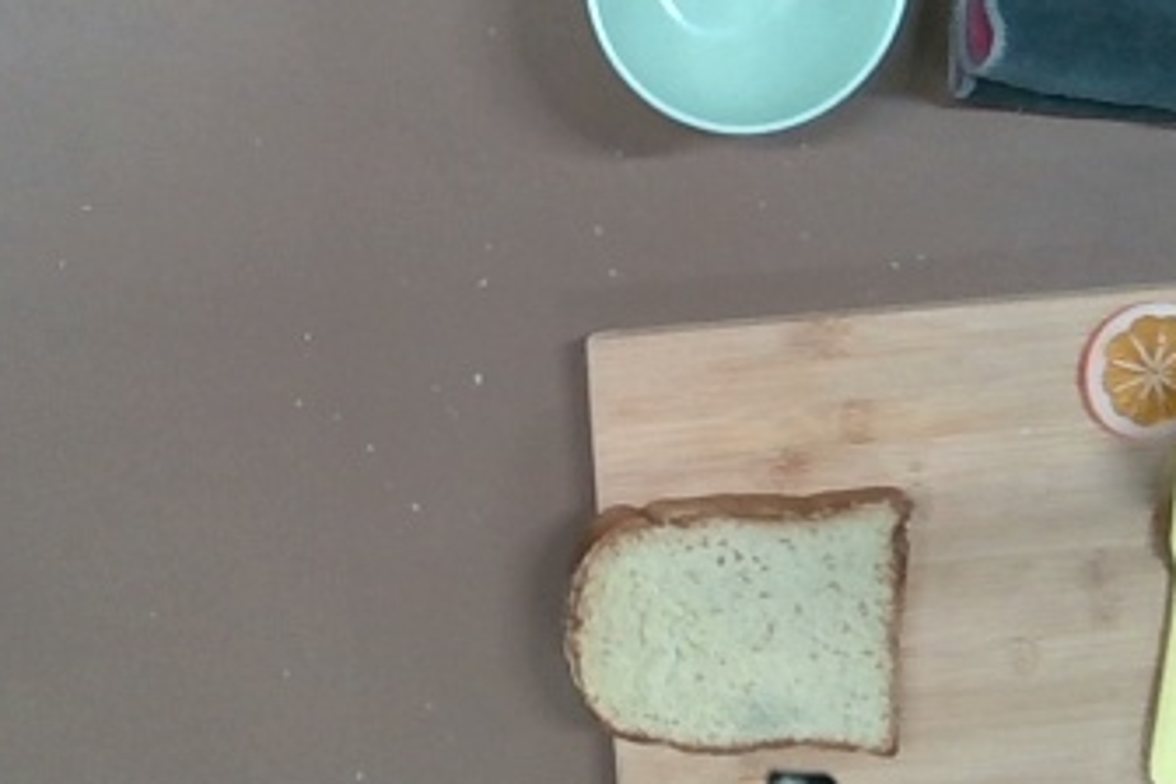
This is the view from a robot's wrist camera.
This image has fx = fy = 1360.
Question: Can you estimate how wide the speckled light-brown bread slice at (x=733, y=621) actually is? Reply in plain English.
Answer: Just about 13.7 cm.

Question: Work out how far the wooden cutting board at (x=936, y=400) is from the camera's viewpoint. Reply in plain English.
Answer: I'd estimate 57.0 cm.

